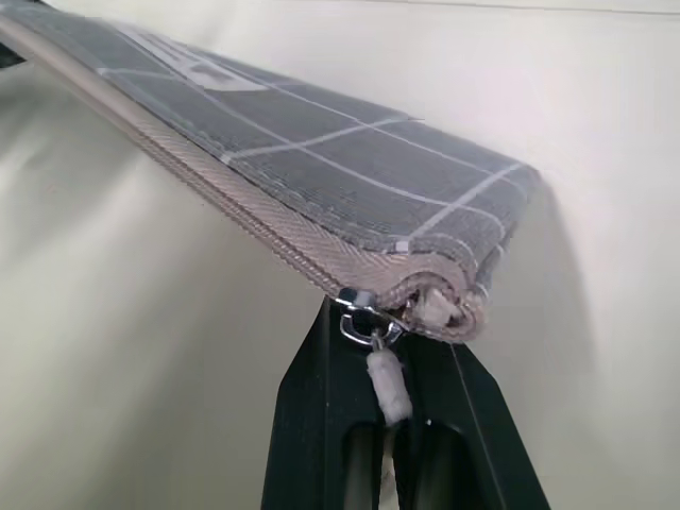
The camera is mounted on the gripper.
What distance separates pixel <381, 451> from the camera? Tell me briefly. From the viewpoint of this photo, pixel <381, 451> is 6.2 cm away.
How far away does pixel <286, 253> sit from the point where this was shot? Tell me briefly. The z-distance from the camera to pixel <286, 253> is 7.7 cm.
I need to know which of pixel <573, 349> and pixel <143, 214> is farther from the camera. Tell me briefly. Comparing pixel <573, 349> with pixel <143, 214>, the object at greater depth is pixel <143, 214>.
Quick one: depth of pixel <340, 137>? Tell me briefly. The range from the camera to pixel <340, 137> is 12.8 cm.
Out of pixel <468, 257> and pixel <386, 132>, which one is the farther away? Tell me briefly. Measured from the camera, the farther of pixel <468, 257> and pixel <386, 132> is pixel <386, 132>.
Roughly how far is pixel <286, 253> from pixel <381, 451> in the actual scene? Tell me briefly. Taking depth into account, pixel <286, 253> and pixel <381, 451> are 3.6 cm apart.
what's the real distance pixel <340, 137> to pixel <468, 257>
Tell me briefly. In the real scene, pixel <340, 137> and pixel <468, 257> are separated by 6.9 cm, point to point.
